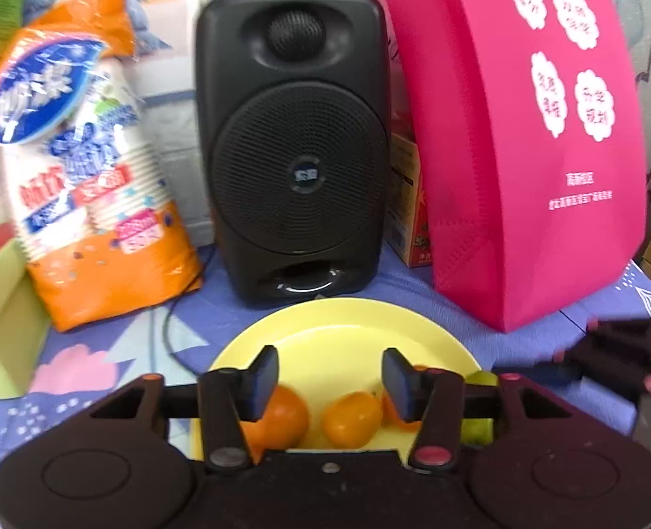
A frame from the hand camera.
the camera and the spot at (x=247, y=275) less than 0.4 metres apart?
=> yes
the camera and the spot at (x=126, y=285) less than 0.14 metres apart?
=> no
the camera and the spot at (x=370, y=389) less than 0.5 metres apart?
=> yes
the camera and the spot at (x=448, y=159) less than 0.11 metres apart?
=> no
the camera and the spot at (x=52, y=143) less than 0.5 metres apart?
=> yes
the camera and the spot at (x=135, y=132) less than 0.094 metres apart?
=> no
